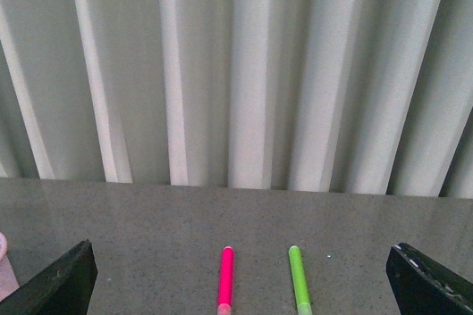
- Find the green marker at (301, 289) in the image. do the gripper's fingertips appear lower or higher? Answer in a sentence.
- In the image, the gripper's fingertips appear higher than the green marker at (301, 289).
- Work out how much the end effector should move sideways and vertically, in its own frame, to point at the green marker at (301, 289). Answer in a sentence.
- Aligning the claw with the green marker at (301, 289) in the gripper's frame takes 10 cm to the right and 26 cm down.
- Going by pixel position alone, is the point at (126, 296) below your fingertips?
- Yes.
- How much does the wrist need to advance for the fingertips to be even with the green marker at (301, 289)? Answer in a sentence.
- Depth-wise, along the approach, the green marker at (301, 289) lies in front of the fingers by 22 cm.
